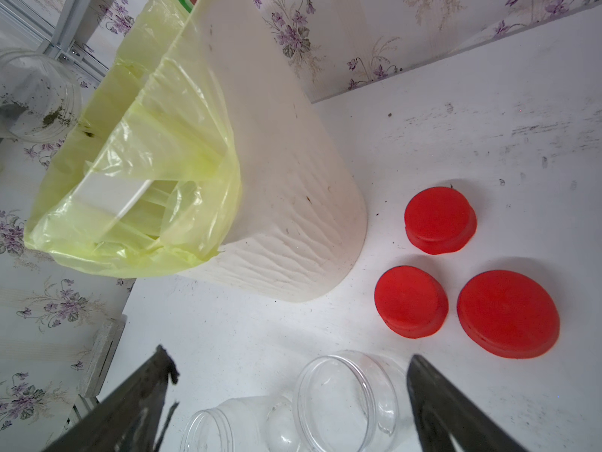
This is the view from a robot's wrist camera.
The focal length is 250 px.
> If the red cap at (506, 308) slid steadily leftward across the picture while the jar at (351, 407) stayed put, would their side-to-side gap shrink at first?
Yes
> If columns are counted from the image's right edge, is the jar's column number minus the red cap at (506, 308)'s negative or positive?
Positive
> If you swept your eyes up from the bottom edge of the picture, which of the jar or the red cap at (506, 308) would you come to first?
The jar
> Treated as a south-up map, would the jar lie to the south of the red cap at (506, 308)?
No
